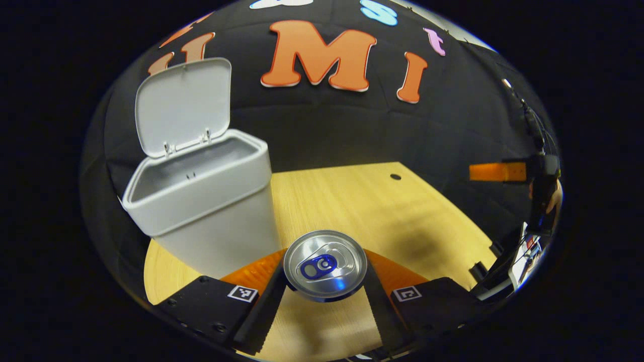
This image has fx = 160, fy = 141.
the spot at [335, 187] observed depth (centimeters): 63.6
distance from the spot at [345, 94] to the spot at [337, 117] (centimeters): 10.9
estimated depth of the pop can at pixel [325, 265] (centimeters): 10.7
nearest pick (the white garbage bin at pixel [201, 211], the spot at [414, 255]): white garbage bin at pixel [201, 211]
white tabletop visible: no
